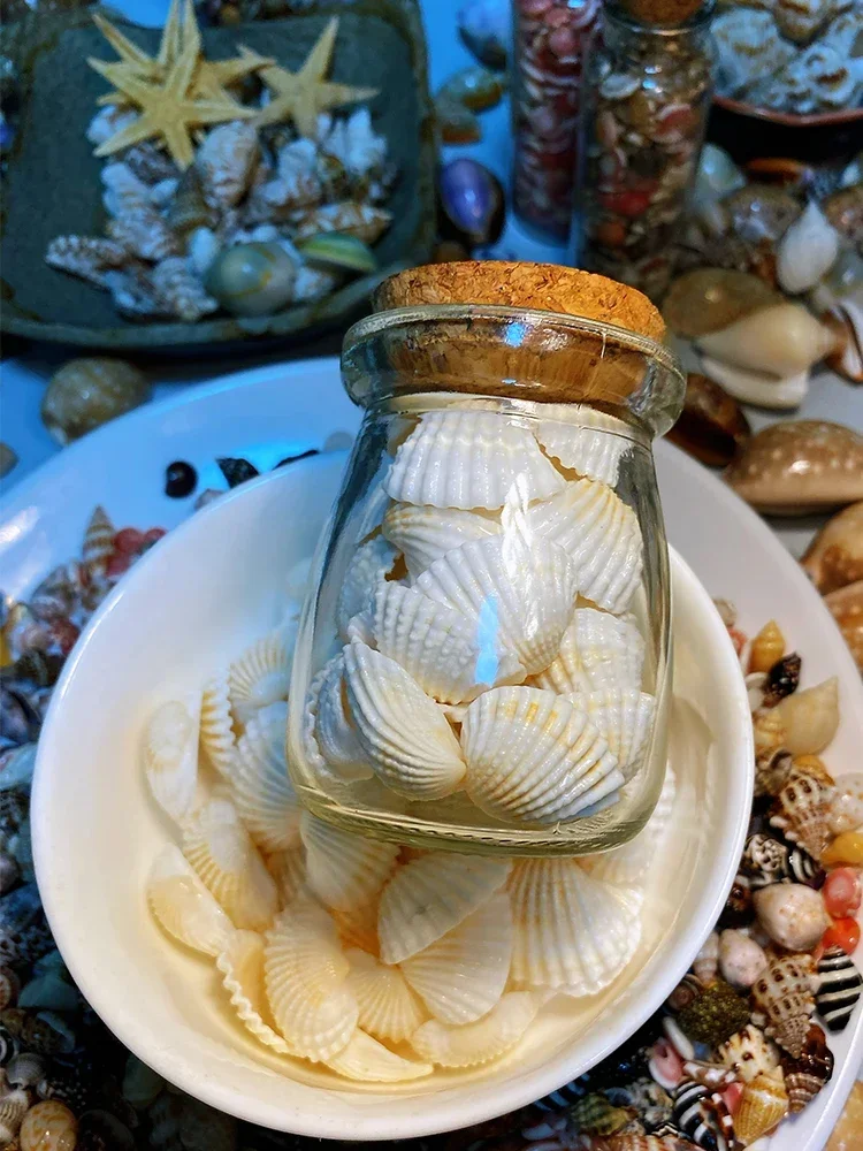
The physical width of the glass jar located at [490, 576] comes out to 2.1 inches.
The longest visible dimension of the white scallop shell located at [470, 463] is 1.0 inches.
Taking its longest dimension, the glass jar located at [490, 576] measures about 3.5 inches.
